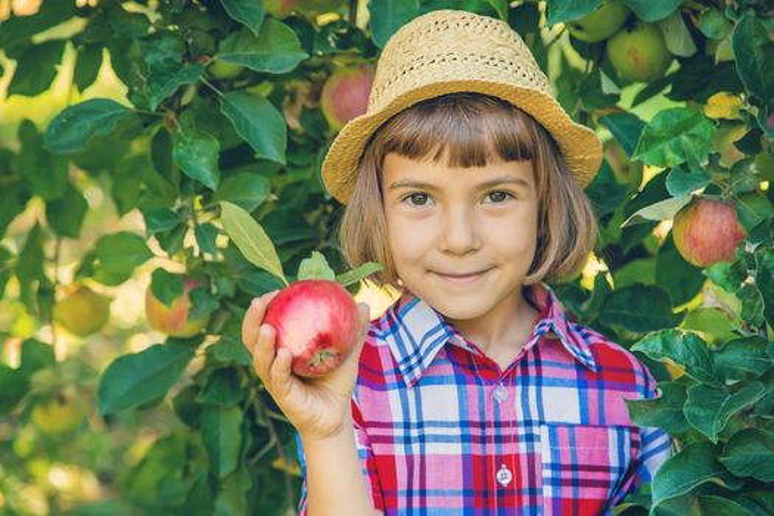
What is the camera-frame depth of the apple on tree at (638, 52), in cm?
142.3
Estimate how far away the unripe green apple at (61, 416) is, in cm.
175.0
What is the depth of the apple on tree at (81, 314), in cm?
169.2
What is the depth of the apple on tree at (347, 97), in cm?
144.3
